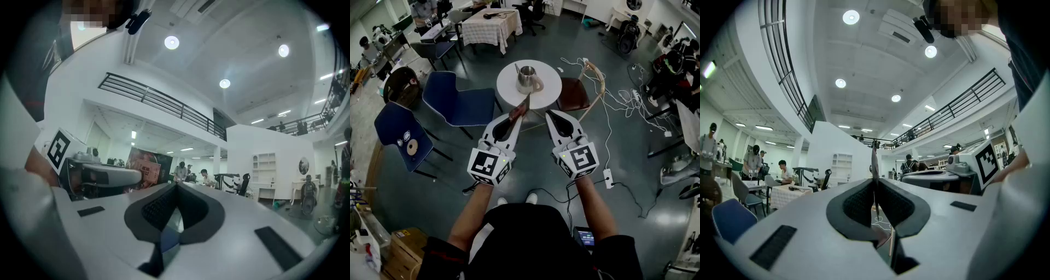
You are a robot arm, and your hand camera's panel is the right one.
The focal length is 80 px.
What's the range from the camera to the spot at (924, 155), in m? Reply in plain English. That's 7.65 m.
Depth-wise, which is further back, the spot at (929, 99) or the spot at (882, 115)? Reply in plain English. Farther: the spot at (882, 115)
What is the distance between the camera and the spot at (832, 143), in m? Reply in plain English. Estimated at 4.43 m.
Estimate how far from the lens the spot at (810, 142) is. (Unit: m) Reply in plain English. Around 4.04 m.
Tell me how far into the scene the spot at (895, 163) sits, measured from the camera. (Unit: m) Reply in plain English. The spot at (895, 163) sits about 8.23 m away.
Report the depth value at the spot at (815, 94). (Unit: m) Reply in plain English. Estimated at 4.11 m.
